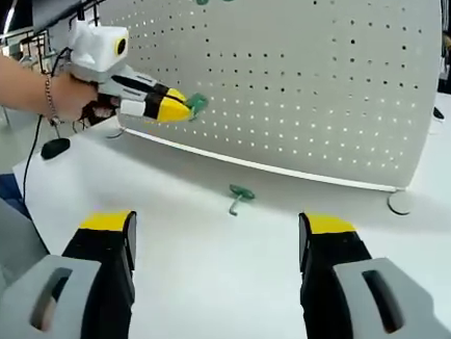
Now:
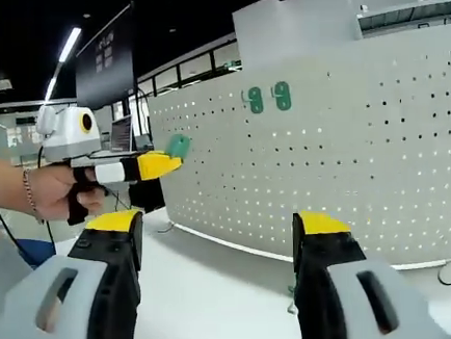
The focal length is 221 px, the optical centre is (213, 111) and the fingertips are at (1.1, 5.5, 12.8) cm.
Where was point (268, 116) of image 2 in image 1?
[213, 8]
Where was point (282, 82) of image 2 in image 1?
out of view
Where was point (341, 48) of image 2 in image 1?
out of view
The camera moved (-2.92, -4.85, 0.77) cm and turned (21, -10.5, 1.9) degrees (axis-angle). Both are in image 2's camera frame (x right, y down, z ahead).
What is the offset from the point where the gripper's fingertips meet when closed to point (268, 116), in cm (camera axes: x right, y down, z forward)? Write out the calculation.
In image 1: (213, 8)
Lens distortion: too large to triangulate
Depth ≈ 35.7 cm
Right of the camera ≈ 9.1 cm
Down from the camera ≈ 0.9 cm
Offset = (right, down, depth) − fingertips = (9.1, 0.9, 35.7) − (1.1, 5.5, 12.8) = (8.0, -4.6, 22.9) cm
Between the fingers? no
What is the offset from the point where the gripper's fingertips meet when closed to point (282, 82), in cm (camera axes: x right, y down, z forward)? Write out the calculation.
In image 1: out of view, so can't triangulate
Depth ≈ 33.5 cm
Right of the camera ≈ 10.8 cm
Down from the camera ≈ -4.5 cm
Offset = (right, down, depth) − fingertips = (10.8, -4.5, 33.5) − (1.1, 5.5, 12.8) = (9.7, -10.0, 20.7) cm
Between the fingers? no
